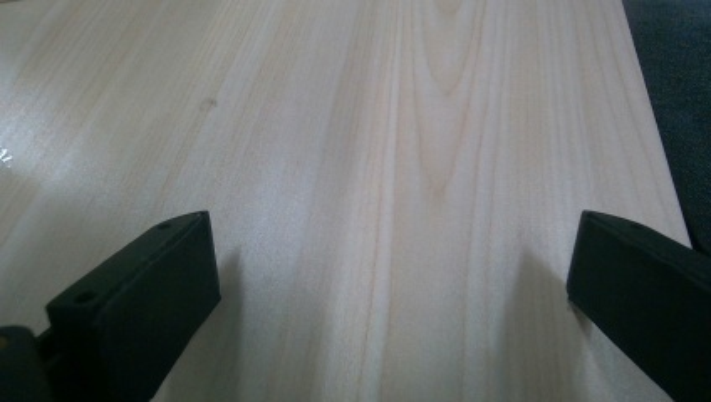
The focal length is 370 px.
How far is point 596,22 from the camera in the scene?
14.5 centimetres

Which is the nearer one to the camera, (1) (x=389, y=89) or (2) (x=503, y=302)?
(2) (x=503, y=302)

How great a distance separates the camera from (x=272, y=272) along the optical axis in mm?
100

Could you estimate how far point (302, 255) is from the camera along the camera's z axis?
0.102 metres

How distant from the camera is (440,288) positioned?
98mm

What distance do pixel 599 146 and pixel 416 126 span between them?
0.060 metres

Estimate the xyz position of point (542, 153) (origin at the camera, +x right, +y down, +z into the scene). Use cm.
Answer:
(6.0, -1.6, 11.8)

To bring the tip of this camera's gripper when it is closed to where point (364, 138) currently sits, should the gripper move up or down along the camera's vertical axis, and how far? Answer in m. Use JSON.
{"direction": "up", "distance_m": 0.028}

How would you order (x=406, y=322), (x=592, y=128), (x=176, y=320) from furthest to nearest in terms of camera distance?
(x=592, y=128) > (x=406, y=322) > (x=176, y=320)

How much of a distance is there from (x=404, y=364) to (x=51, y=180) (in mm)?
119

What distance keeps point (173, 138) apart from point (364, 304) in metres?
0.082

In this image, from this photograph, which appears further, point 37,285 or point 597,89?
point 597,89

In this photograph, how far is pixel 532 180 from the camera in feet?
0.371

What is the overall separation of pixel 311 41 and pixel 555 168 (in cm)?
9.9

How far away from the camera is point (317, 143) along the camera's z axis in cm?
11.9

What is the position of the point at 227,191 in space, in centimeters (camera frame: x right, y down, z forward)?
(-3.9, -0.3, 11.1)

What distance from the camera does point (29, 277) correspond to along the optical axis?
0.099 m

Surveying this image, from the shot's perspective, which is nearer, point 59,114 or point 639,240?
point 639,240

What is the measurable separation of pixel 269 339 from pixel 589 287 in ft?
0.251

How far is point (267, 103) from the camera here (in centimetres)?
12.6

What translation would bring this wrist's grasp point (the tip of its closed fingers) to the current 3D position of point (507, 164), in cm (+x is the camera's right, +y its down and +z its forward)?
(3.9, -1.9, 0.2)

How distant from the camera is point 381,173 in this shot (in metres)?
0.114

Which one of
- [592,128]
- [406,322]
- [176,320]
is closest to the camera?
[176,320]

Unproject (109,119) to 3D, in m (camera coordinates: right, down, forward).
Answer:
(-0.084, -0.028, 0.123)

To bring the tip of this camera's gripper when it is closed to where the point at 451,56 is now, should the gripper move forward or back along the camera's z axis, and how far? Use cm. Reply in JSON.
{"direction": "forward", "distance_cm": 2.3}

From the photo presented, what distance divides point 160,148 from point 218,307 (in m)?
0.057

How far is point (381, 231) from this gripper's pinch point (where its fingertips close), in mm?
8
